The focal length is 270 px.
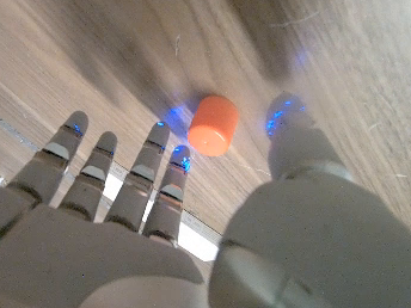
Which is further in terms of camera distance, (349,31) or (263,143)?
(263,143)

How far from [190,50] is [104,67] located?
0.222 ft

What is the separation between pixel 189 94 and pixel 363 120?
3.68 inches

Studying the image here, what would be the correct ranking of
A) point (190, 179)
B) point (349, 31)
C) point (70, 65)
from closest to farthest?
1. point (349, 31)
2. point (70, 65)
3. point (190, 179)

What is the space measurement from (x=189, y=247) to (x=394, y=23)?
0.285 metres

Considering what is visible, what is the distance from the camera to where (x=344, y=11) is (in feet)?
0.405

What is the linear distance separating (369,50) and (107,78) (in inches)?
5.89

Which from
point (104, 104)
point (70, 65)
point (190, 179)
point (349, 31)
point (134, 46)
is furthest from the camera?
point (190, 179)

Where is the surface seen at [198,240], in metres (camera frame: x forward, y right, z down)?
(0.316, -0.010, 0.094)

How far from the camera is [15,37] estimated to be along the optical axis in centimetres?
18.1

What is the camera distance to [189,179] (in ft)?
0.832

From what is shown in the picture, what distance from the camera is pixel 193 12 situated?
0.137 meters

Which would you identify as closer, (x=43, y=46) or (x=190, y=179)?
(x=43, y=46)

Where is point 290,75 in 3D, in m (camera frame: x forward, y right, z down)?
(0.150, 0.041, -0.037)

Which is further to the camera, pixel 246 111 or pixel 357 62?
pixel 246 111

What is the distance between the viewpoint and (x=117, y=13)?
5.78 inches

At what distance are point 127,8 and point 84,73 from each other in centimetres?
6.8

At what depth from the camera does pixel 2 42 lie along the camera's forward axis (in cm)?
18.9

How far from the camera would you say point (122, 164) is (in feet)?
0.892

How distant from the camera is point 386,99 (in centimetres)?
14.8

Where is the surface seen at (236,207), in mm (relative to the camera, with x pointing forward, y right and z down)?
(263, 26, 47)

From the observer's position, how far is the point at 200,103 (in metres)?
0.175

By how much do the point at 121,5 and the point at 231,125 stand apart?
0.089 m
